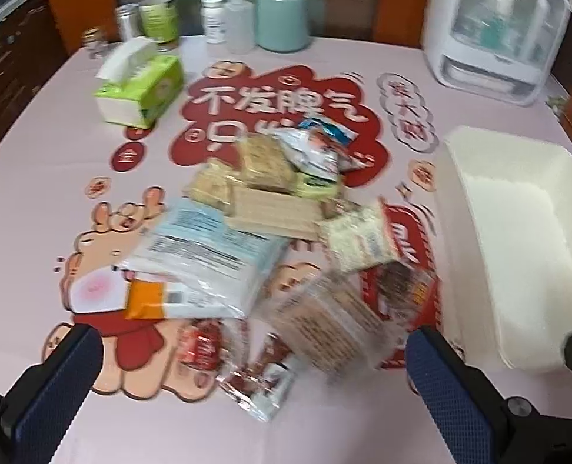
Tell me the distance from the viewpoint to the spot at column 434, row 384. Measure in metres.
Answer: 0.094 m
Of the spot at column 491, row 7 and the spot at column 91, row 402, which has the smaller depth?
Answer: the spot at column 91, row 402
is the spot at column 416, row 404 closer than 0.2 m to the camera
Answer: no
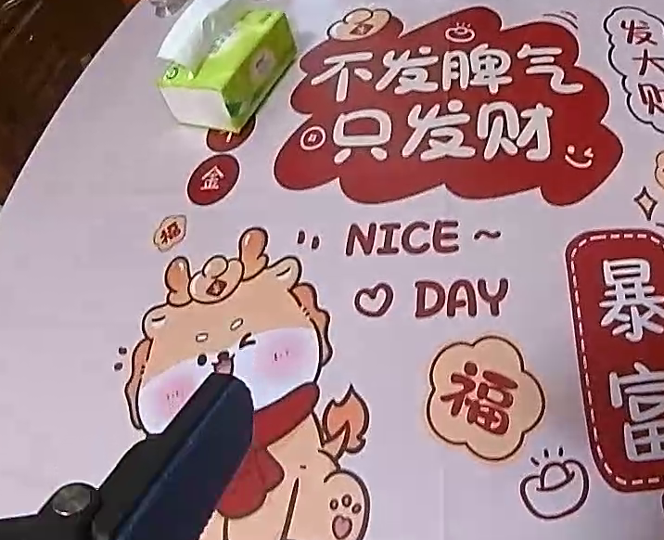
Tell me the distance from the viewpoint to the spot at column 270, row 360. Measure in metres.
Answer: 0.432 m
Of the spot at column 167, row 148 and the spot at column 285, row 427, which has the smaller depth?
Answer: the spot at column 285, row 427
is the spot at column 96, row 210 closer than 1.1 m to the camera
Answer: yes
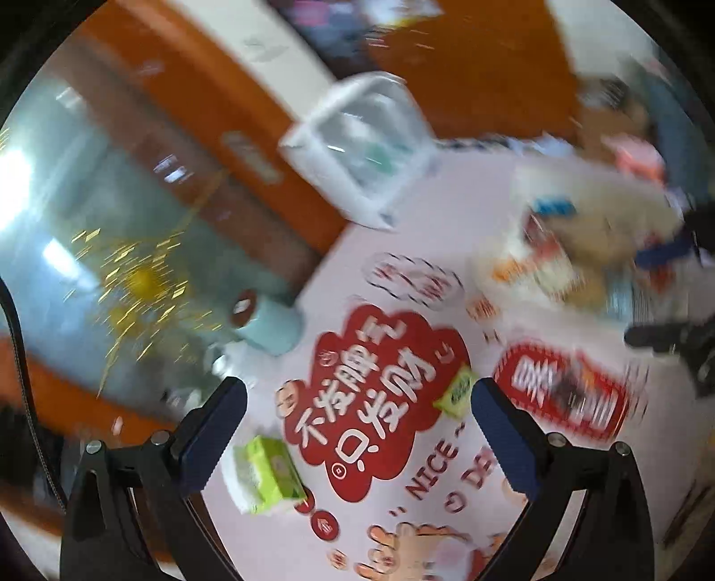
Tell me the distance from the viewpoint to the spot at column 359, row 478. Measure in metres.
Answer: 0.362 m
Of the spot at column 346, row 472 and the spot at column 491, row 159, which has the smaller depth?
Answer: the spot at column 346, row 472
is the spot at column 201, row 224 closer than 1.1 m to the camera
Answer: yes
